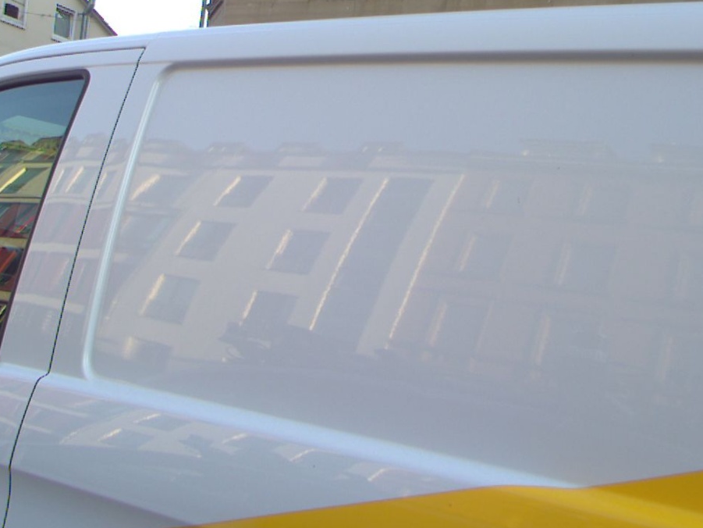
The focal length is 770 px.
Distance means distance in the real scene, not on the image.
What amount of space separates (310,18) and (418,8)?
202mm

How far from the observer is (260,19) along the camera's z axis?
52.0 inches

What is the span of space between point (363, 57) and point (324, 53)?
0.18 meters

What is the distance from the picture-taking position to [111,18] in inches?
52.6

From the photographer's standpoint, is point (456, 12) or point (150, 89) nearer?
point (456, 12)

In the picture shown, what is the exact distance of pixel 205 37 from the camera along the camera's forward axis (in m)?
1.39

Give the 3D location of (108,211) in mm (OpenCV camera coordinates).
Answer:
(-471, -99, 1460)

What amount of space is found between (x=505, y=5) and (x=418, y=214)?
32 centimetres

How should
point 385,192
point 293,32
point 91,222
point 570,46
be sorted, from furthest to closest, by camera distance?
1. point 91,222
2. point 293,32
3. point 385,192
4. point 570,46

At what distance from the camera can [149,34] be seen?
1.36 metres

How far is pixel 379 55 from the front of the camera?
1.24m

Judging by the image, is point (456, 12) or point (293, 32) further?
point (293, 32)

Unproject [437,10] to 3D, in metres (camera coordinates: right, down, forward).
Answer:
(0.13, -0.38, 1.20)

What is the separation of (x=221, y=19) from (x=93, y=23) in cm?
24

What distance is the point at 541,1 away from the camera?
1100 mm

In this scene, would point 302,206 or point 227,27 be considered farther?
point 227,27

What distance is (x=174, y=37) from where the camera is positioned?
1.47 meters

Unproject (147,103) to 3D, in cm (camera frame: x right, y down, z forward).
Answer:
(-40, -30, 148)

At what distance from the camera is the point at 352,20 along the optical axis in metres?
1.29

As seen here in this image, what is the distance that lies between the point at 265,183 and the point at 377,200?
212mm

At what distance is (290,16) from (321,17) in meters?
0.06

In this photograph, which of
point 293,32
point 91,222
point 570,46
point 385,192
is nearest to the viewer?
point 570,46

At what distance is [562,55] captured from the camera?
112 cm
